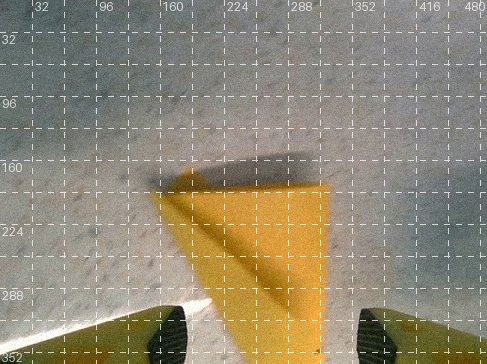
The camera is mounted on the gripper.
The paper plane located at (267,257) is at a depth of 17.8 cm.
